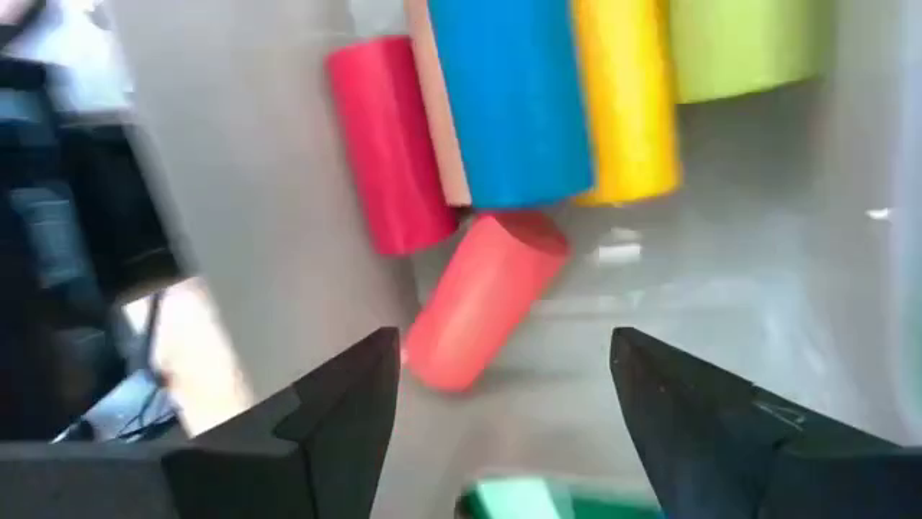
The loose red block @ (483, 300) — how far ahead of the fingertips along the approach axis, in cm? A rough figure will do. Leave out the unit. 3
